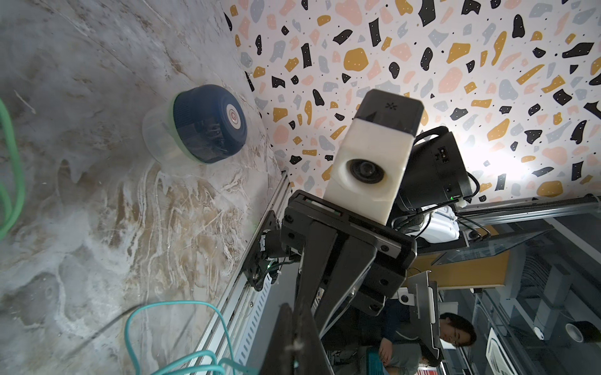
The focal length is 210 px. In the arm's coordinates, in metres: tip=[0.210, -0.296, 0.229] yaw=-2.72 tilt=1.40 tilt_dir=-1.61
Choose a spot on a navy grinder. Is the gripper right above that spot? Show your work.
Navy grinder: pixel (208, 124)
Going straight down, the gripper lands at: (31, 330)
Error right in the image ≈ 0.007 m
Error up in the image ≈ 0.186 m
Image right, in the arm's axes = (cos(yaw), sin(yaw)) = (cos(-2.72), sin(-2.72)) = (-0.912, -0.409)
Image up, in the arm's axes = (-sin(yaw), cos(yaw)) = (0.409, -0.912)
Move = error right × image right + error up × image up = 0.007 × (-0.912, -0.409) + 0.186 × (0.409, -0.912) = (0.070, -0.172) m
Target = tip + move = (0.210, -0.296) + (0.070, -0.172) = (0.280, -0.468) m
Distance to move = √(0.070² + (-0.172)²) = 0.186 m
Lined up (within 0.02 m)? 0.186 ≥ 0.02, so no
